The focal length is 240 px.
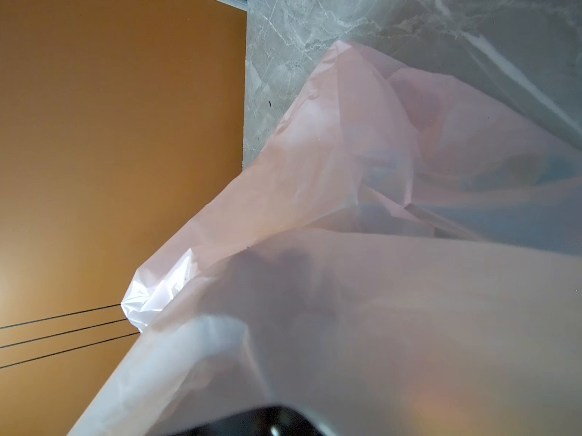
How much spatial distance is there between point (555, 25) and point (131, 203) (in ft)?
1.916

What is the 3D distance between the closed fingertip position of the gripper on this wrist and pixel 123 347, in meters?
0.611

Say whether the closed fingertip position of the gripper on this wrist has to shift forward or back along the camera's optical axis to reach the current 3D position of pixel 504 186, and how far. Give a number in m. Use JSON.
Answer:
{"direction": "forward", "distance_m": 0.062}

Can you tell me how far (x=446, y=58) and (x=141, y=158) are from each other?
507mm

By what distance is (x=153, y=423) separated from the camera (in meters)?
0.061

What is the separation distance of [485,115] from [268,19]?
0.376 m

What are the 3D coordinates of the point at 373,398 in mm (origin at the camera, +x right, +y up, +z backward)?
(22, -46, -69)

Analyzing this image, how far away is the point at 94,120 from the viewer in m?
0.423

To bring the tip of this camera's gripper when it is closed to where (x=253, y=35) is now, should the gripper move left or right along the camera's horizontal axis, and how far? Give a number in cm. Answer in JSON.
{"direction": "left", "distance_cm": 6.5}

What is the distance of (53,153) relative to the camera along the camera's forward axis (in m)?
0.401

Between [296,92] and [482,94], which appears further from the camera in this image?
[296,92]

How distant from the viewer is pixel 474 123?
0.167 metres

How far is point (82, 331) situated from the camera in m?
0.481

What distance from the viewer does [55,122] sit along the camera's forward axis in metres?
0.395

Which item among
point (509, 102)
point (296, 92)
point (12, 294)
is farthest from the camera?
point (12, 294)

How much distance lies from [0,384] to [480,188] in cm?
77.2

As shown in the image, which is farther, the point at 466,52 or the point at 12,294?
the point at 12,294

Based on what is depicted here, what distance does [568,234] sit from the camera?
0.455ft

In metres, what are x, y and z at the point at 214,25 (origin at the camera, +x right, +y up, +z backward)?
(-0.162, 0.381, -0.498)

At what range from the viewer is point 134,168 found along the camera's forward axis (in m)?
0.471

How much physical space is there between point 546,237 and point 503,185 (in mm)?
34

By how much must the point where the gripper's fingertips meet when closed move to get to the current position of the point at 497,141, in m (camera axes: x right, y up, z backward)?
(0.135, 0.093, -0.064)

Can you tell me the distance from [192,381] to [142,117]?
525mm

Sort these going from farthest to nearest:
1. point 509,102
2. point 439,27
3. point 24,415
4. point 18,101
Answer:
1. point 24,415
2. point 18,101
3. point 439,27
4. point 509,102

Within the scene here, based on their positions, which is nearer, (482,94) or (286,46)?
(482,94)

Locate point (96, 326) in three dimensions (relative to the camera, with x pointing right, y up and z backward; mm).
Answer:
(-407, -212, -493)

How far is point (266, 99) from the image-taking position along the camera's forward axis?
1.372 feet
